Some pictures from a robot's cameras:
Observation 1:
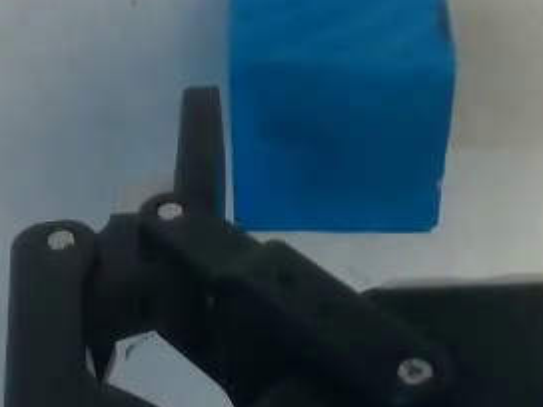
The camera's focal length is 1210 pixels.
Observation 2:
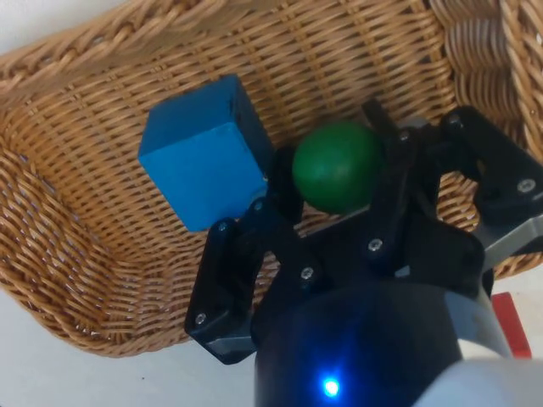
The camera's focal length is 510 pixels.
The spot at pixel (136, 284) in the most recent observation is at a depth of 352 millimetres.
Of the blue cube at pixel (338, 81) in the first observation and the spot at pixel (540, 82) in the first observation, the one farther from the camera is the spot at pixel (540, 82) in the first observation.
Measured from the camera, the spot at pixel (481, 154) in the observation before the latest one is 336 millimetres away.
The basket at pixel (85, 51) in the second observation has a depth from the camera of 217 millimetres.
